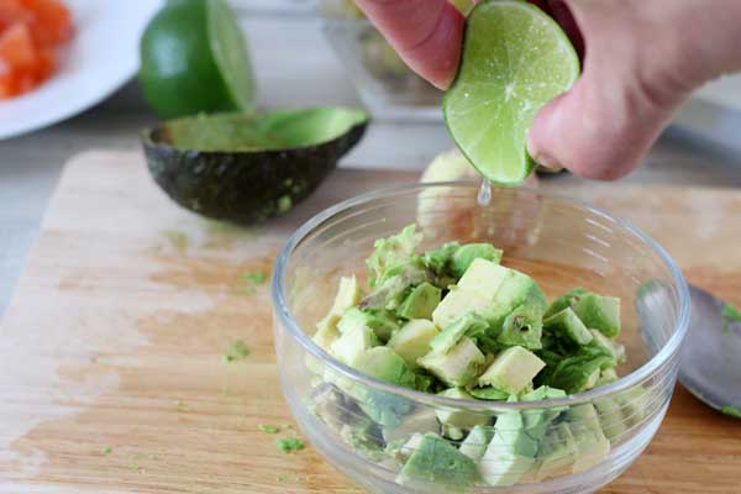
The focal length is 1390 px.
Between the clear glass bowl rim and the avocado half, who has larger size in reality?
The clear glass bowl rim
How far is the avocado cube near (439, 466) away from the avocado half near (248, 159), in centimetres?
19.4 centimeters
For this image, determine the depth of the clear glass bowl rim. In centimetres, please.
39.4 centimeters
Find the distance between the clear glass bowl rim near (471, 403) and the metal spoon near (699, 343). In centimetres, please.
14.2 centimeters
